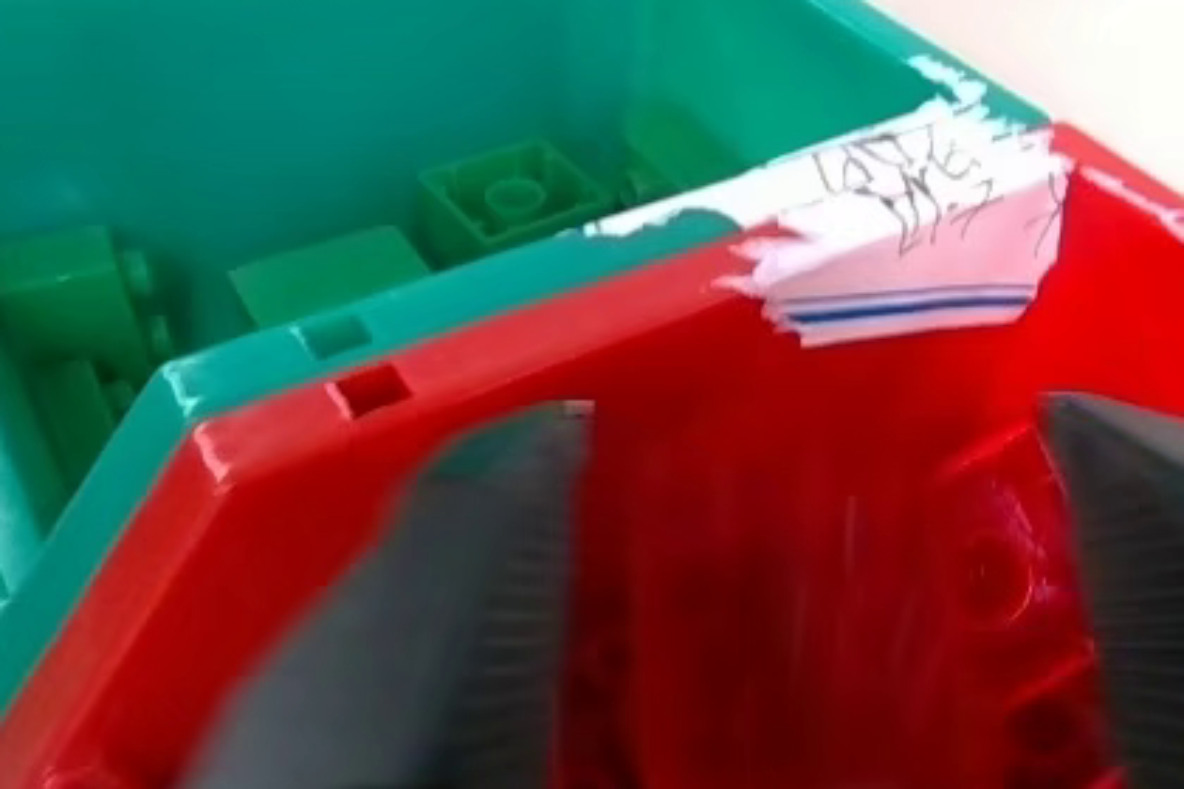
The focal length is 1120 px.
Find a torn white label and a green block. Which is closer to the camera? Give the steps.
Torn white label: pixel (911, 221), depth ≈ 16.2 cm
Green block: pixel (317, 277), depth ≈ 22.7 cm
Comparison: 16.2 < 22.7
Answer: torn white label
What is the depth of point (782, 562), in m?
0.17
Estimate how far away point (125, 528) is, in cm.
11.7
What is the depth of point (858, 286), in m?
0.16
